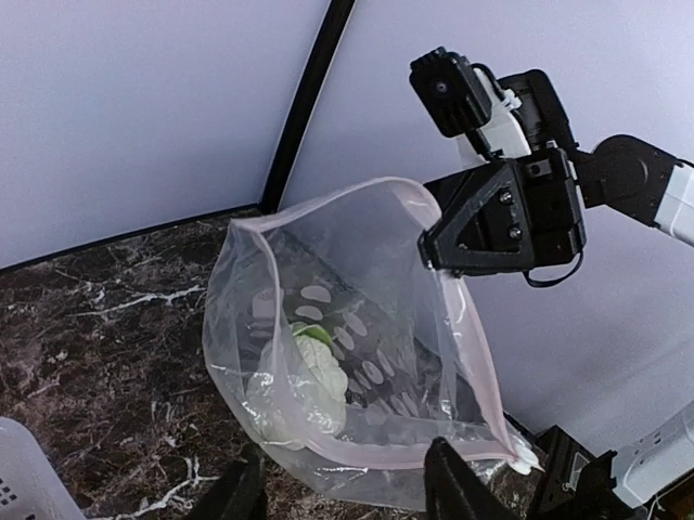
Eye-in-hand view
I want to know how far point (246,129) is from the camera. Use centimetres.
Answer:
around 63.5 cm
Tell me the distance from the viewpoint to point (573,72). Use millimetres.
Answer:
around 401 mm
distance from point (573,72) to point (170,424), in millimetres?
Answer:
around 669 mm
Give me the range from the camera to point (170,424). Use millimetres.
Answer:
around 339 mm
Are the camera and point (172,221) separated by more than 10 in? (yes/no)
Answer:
yes
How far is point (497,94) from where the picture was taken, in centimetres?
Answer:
around 20.2 cm
